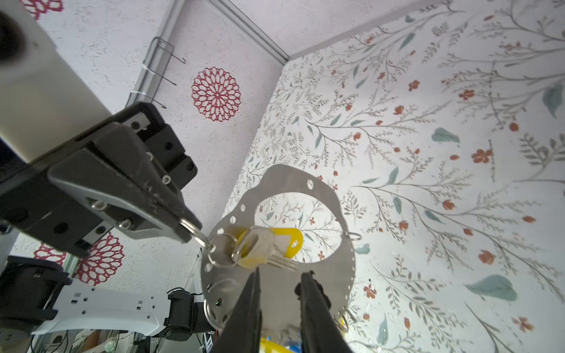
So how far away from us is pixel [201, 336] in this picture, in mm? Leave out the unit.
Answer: 528
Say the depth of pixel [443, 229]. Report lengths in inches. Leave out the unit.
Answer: 8.8
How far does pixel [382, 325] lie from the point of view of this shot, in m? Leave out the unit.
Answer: 0.240
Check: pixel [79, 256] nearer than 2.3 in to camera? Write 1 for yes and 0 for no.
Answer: 0
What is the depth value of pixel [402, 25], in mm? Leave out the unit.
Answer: 365
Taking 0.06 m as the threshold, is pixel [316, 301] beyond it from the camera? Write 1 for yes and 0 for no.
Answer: 1
